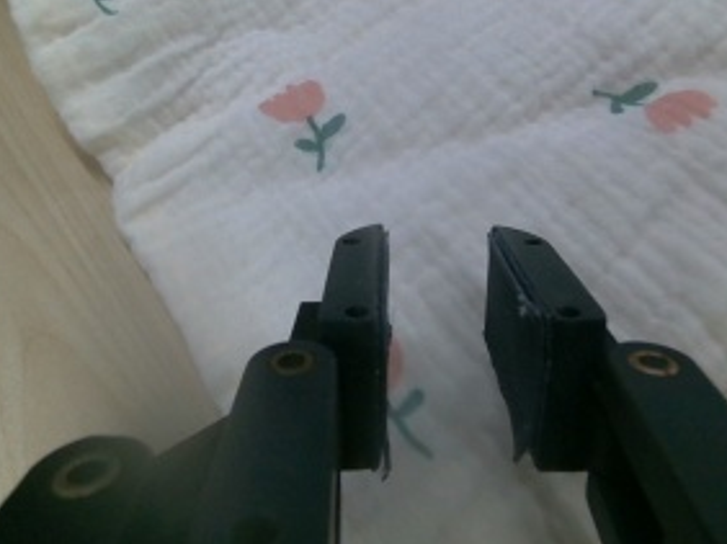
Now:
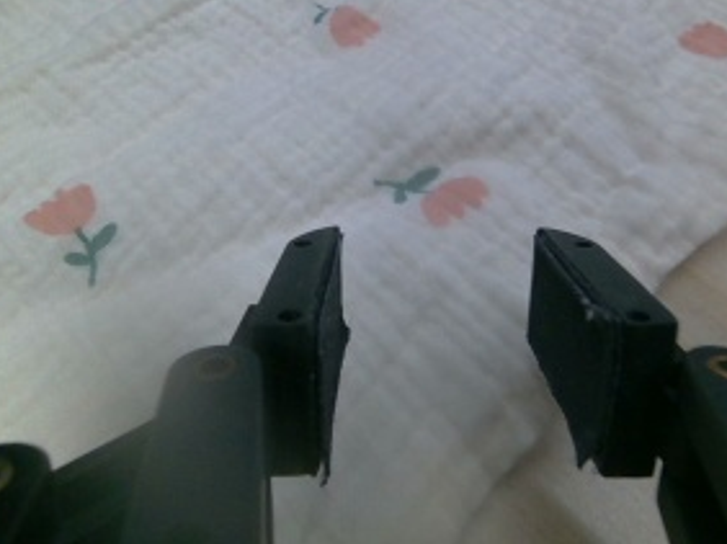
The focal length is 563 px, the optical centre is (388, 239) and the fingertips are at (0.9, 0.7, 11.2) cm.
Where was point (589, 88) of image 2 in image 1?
out of view
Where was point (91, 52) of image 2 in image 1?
out of view
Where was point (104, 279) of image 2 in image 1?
[331, 165]
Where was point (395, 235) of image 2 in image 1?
[620, 140]
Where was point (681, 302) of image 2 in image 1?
out of view
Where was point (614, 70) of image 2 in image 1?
out of view
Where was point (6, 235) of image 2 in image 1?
[242, 121]
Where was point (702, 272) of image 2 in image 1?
out of view
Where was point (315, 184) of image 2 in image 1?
[536, 89]
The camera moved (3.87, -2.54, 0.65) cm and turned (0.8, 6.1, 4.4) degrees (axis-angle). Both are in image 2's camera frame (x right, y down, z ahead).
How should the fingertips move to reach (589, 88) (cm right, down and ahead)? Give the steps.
Same point in image 1: out of view, so can't triangulate
Depth by eye ≈ 15.7 cm
Right of the camera = (x − centre x) × depth / focal length = (589 − 388) × 15.7 / 563 = 5.6 cm
Down from the camera = (y − centre y) × depth / focal length = (88 − 239) × 15.7 / 563 = -4.2 cm
Offset = (right, down, depth) − fingertips = (5.6, -4.2, 15.7) − (0.9, 0.7, 11.2) = (4.7, -4.9, 4.5) cm
Between the fingers? no
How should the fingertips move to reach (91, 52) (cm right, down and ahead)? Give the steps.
Same point in image 1: out of view, so can't triangulate
Depth by eye ≈ 17.7 cm
Right of the camera = (x − centre x) × depth / focal length = (91 − 388) × 17.7 / 563 = -9.3 cm
Down from the camera = (y − centre y) × depth / focal length = (52 − 239) × 17.7 / 563 = -5.9 cm
Offset = (right, down, depth) − fingertips = (-9.3, -5.9, 17.7) − (0.9, 0.7, 11.2) = (-10.2, -6.6, 6.5) cm
Between the fingers? no
